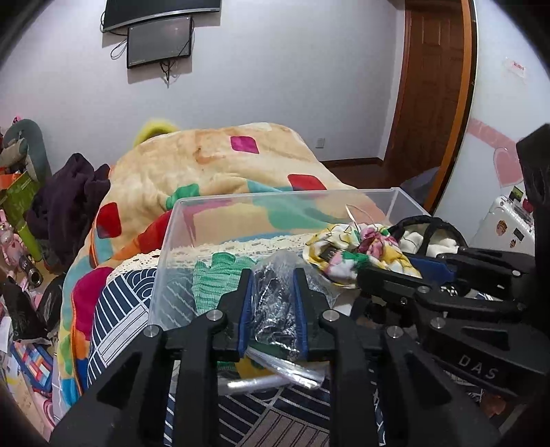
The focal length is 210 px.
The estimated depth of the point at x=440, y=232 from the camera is fourteen centimetres.
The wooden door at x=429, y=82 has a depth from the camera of one hundred sixteen centimetres.
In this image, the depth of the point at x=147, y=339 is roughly six centimetres.
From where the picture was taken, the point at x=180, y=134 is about fifty-nine centimetres away.
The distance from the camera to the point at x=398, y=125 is one hundred sixty-seven centimetres.
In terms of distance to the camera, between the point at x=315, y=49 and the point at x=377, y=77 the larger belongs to the point at x=377, y=77.
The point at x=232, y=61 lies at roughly one hundred two centimetres from the camera.
